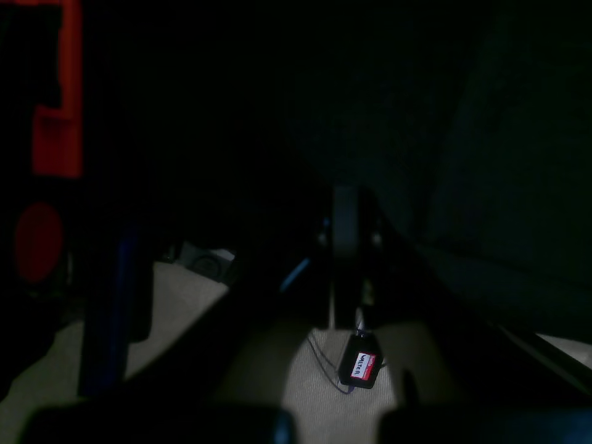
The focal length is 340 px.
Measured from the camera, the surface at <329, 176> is 5.0 inches away.
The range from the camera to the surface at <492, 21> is 4.8 inches.
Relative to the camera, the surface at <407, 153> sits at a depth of 5.0 inches.
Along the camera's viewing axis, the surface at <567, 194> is 5.3 inches out.
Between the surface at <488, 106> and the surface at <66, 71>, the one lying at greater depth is the surface at <488, 106>.
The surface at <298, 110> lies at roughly 4.8 inches from the camera.
